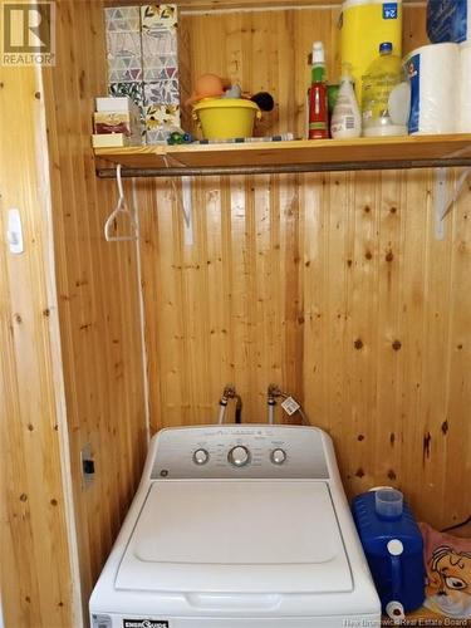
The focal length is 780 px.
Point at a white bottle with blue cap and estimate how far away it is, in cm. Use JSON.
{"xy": [386, 96], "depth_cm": 225.0}
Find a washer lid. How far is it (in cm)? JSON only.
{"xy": [236, 538], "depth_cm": 220.8}
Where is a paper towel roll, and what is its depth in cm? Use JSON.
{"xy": [435, 88], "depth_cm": 218.7}
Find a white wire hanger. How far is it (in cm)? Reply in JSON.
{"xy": [121, 212], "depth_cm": 261.8}
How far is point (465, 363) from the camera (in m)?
2.733
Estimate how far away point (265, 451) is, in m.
2.565
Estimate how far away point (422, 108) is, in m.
2.202
